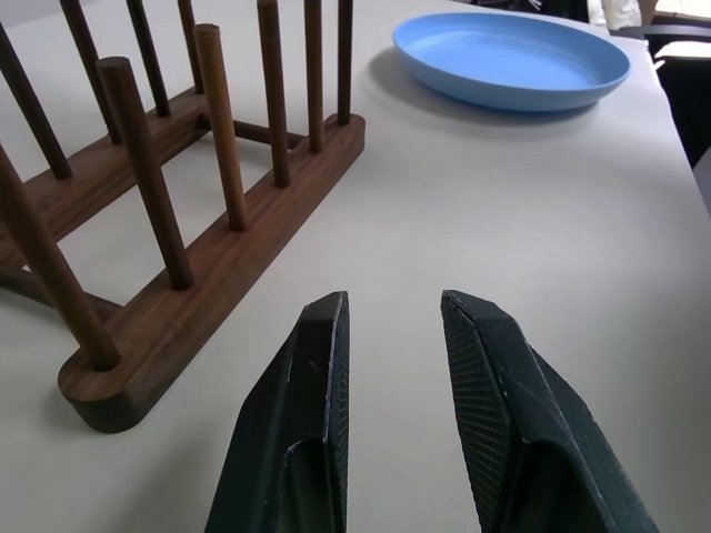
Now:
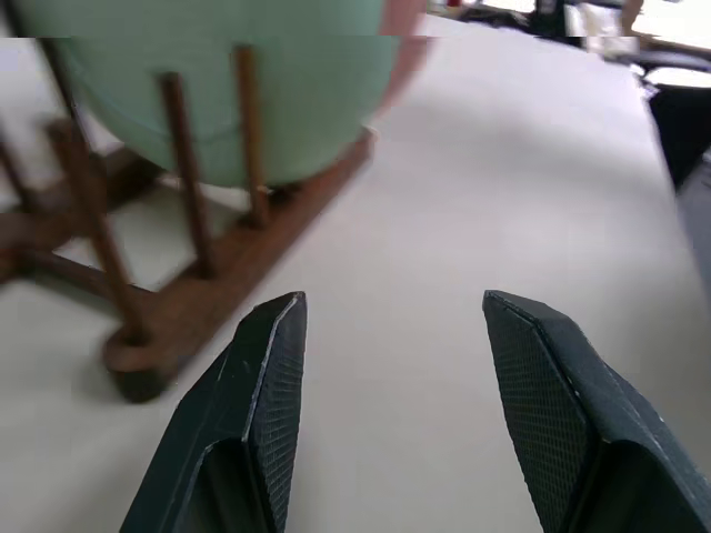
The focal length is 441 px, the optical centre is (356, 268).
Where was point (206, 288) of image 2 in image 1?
[180, 300]
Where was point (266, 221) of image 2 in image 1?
[246, 220]
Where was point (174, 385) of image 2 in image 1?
[150, 411]
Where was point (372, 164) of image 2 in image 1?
[361, 155]
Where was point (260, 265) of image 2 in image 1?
[241, 271]
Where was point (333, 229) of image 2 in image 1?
[321, 226]
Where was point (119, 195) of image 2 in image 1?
[87, 201]
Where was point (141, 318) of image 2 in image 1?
[105, 340]
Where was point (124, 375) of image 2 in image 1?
[89, 405]
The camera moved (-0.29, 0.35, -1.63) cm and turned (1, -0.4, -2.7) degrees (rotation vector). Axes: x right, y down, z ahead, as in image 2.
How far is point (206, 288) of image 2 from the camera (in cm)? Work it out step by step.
In image 1: (180, 300)
Lens distortion: small
With the camera's turn undone = (180, 300) rotated by (-1, 0.4, 2.7) degrees = (182, 299)
Shift in x = 182 − 206 = -24 px
Pixels from centre = 182 − 356 = -174 px
Depth = (focal length × move right − pixels from centre × move ahead) / shift = (441 × (-0.29) − (-174) × (-1.63)) / (-24) = (-127.89 − 283.62) / (-24) = -411.51 / (-24) = 17.1 cm
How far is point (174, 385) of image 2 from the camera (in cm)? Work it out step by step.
In image 1: (150, 411)
Lens distortion: small
With the camera's turn undone = (150, 411) rotated by (-1, 0.4, 2.7) degrees = (146, 409)
Shift in x = 146 − 174 = -28 px
Pixels from centre = 146 − 356 = -210 px
Depth = (focal length × move right − pixels from centre × move ahead) / shift = (441 × (-0.29) − (-210) × (-1.63)) / (-28) = (-127.89 − 342.3) / (-28) = -470.19 / (-28) = 16.8 cm
